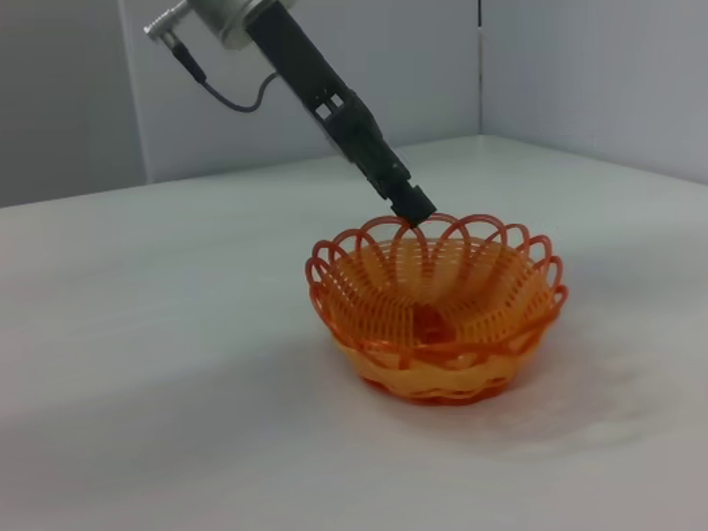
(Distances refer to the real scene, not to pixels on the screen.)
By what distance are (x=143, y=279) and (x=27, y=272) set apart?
0.334ft

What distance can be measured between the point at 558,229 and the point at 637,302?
0.16 meters

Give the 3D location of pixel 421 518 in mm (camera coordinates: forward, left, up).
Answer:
(303, -25, -93)

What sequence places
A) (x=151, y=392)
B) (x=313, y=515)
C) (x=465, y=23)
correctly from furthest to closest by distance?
(x=465, y=23), (x=151, y=392), (x=313, y=515)

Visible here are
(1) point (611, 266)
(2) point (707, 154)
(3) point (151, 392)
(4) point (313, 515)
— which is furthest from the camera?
(2) point (707, 154)

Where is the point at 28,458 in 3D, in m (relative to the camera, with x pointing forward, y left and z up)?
(0.363, 0.142, -0.085)

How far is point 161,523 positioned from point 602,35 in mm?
670

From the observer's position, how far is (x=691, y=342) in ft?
1.38

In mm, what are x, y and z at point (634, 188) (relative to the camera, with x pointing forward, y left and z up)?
(724, -248, 69)

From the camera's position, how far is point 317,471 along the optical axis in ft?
1.11

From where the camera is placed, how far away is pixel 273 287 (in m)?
0.55

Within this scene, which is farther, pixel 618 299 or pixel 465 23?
pixel 465 23

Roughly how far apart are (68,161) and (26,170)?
55 mm

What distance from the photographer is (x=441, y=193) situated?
0.76 meters

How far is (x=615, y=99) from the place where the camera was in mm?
808

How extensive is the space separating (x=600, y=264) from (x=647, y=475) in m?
0.24

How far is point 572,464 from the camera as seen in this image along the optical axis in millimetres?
329

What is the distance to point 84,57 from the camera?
3.122 ft

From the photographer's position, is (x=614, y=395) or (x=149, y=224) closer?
(x=614, y=395)

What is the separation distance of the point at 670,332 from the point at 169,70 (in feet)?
2.01

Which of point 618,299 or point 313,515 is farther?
point 618,299

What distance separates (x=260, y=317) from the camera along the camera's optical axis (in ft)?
1.64

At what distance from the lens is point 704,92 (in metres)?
0.71
